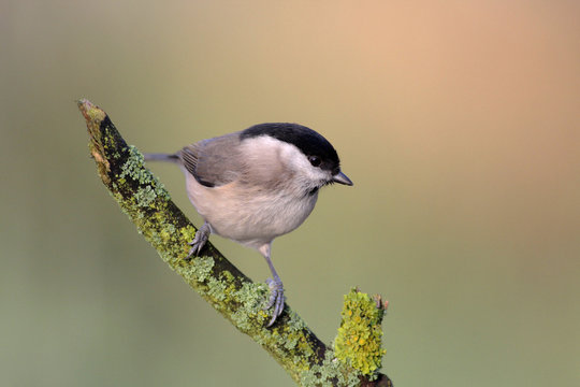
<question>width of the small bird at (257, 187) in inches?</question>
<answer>around 2.3 inches</answer>
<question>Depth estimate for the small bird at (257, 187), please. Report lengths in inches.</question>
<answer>around 12.3 inches</answer>
